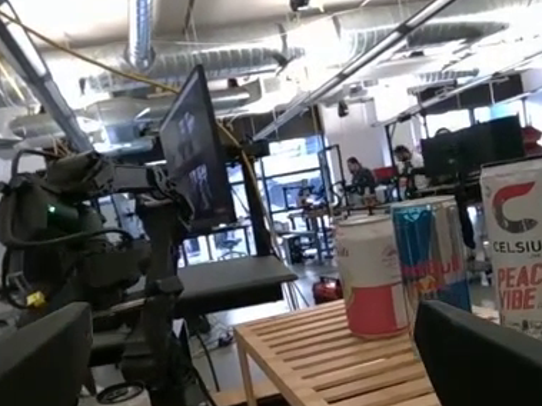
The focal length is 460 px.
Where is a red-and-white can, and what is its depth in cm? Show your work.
Pixel: (366, 245)
Opposite edges: (360, 218), (380, 336)
Apparent size = √((380 − 360)² + (336 − 218)²) = 120 px
Real size ≈ 12.1 cm
Distance from the camera = focal length × real size / apparent size = 460 × 12.1 / 120 = 46.4 cm
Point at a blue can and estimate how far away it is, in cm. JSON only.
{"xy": [426, 219], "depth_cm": 38.1}
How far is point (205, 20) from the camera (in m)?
4.381
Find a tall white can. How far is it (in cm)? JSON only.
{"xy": [531, 186], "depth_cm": 29.7}
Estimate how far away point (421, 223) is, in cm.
38.3
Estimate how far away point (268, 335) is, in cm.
56.2
